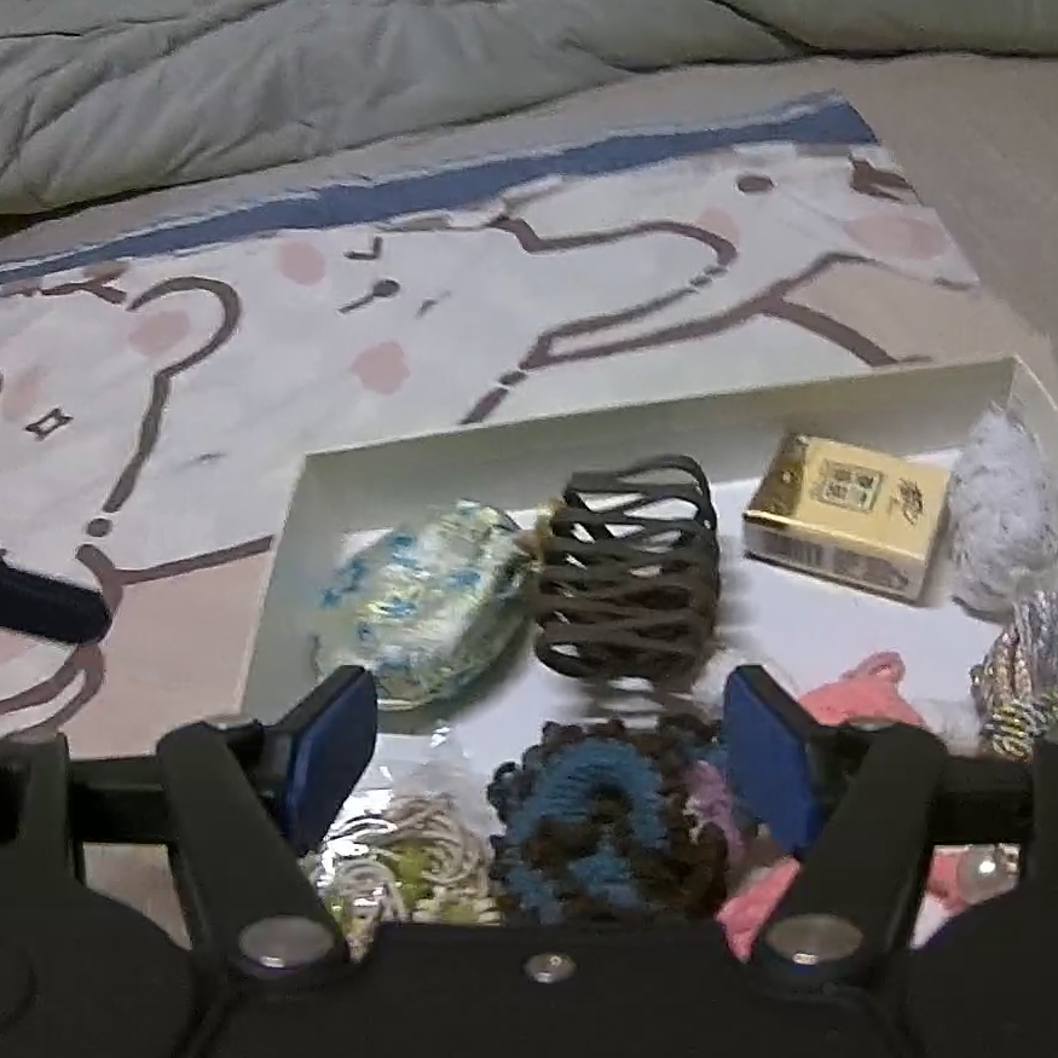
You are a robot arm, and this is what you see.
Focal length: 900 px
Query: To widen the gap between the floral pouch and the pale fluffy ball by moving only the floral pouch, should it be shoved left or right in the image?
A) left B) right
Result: A) left
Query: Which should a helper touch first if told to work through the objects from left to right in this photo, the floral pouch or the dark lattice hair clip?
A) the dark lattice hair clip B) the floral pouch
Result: B) the floral pouch
